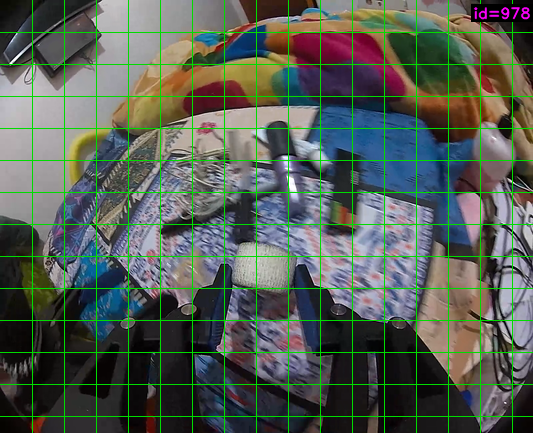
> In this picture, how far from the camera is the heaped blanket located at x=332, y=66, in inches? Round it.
Around 8 in.
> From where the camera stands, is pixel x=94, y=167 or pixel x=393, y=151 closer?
Pixel x=393, y=151.
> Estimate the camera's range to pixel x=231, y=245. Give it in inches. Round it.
Around 7 in.
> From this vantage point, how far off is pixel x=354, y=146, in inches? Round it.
Around 7 in.
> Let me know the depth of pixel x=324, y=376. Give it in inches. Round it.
Around 4 in.
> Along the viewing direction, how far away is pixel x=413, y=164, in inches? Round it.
Around 6 in.
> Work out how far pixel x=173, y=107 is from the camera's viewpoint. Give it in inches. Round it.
Around 14 in.
